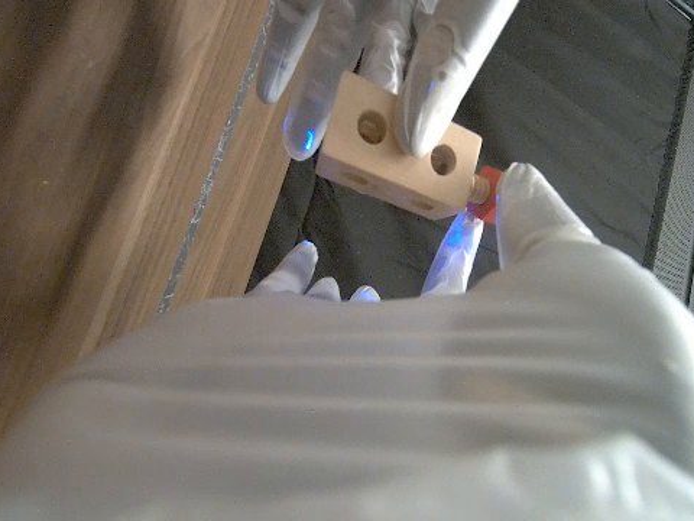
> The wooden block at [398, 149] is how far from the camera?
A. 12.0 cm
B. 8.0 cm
A
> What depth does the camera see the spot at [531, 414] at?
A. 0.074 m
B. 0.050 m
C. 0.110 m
B
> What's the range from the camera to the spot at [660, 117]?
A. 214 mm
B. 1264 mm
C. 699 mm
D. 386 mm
C
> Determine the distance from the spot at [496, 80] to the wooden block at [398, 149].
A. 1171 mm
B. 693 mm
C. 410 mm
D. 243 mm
B
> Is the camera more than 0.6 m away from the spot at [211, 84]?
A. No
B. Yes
A
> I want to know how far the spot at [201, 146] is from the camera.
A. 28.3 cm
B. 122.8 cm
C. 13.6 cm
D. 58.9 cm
A
